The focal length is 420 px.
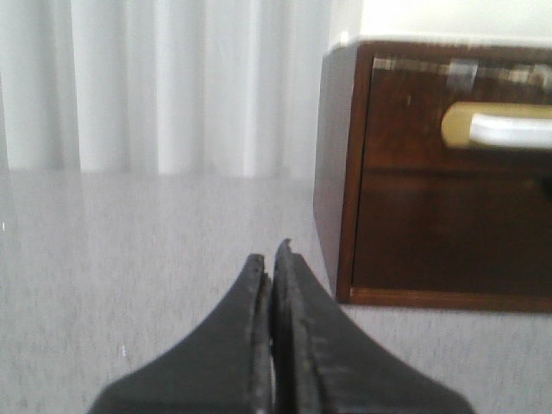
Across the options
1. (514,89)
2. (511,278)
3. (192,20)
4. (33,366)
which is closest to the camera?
(33,366)

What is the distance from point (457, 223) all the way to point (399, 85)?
4.74 inches

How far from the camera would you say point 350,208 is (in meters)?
0.343

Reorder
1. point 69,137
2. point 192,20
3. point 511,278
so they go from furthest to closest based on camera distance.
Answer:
point 69,137, point 192,20, point 511,278

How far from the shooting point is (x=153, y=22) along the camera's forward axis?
0.705 meters

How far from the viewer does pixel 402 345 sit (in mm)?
311

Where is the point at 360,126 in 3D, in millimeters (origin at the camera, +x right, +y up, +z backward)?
(64, 48, -327)

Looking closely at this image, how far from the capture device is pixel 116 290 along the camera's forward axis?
371mm

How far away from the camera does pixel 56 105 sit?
2.463 feet

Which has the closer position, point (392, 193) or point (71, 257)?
point (392, 193)

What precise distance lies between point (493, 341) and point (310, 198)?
1.230 ft

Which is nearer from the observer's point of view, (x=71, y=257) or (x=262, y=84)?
(x=71, y=257)

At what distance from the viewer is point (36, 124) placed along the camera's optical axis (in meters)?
0.761

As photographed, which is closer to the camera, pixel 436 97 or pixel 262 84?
pixel 436 97

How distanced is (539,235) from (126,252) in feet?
1.264

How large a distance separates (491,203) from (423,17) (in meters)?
0.152

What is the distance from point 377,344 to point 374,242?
0.281 meters

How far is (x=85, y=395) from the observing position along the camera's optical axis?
252 mm

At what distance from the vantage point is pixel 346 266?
1.159 ft

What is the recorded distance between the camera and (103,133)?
76.1cm

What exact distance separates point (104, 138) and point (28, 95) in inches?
5.77

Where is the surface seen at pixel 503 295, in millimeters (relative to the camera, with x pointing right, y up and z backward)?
(188, -89, -355)

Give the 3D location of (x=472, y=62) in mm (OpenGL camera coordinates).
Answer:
(142, 91, -310)
